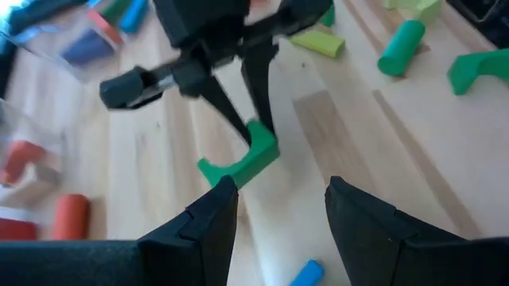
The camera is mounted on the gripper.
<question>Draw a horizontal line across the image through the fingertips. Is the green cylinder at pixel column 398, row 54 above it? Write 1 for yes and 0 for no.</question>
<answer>1</answer>
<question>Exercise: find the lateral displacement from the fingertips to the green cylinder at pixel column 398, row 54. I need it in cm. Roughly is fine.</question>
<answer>right by 15 centimeters</answer>
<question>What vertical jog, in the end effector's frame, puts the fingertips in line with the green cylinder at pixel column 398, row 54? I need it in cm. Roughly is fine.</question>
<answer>up by 5 centimeters</answer>
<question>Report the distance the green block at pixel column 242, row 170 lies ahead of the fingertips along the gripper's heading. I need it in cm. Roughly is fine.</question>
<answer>9 centimeters</answer>
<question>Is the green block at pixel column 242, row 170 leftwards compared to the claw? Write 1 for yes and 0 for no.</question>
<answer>1</answer>
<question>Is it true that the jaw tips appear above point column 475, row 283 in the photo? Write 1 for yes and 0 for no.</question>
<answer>1</answer>
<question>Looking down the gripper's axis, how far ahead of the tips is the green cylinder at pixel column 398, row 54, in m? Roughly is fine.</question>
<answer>0.20 meters</answer>
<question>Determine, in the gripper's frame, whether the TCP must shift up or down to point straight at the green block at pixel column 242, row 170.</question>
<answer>down</answer>
